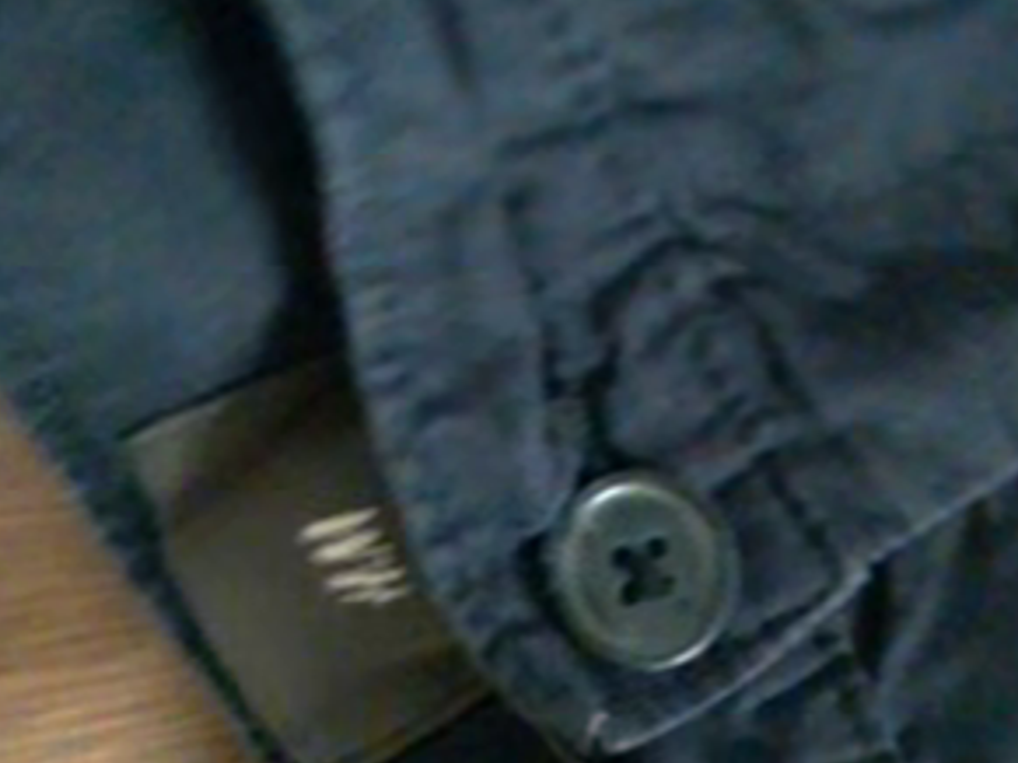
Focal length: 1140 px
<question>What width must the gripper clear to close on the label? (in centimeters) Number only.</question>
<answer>1.9</answer>
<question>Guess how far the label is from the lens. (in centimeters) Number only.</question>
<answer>10.2</answer>
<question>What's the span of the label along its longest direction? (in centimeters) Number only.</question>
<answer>3.7</answer>
